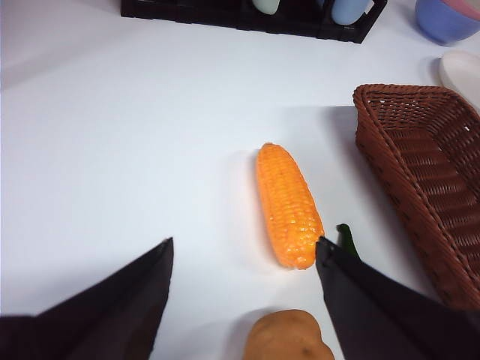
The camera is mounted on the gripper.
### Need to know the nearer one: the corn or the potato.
The potato.

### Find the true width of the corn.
5.1 centimeters.

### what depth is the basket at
43.0 centimeters.

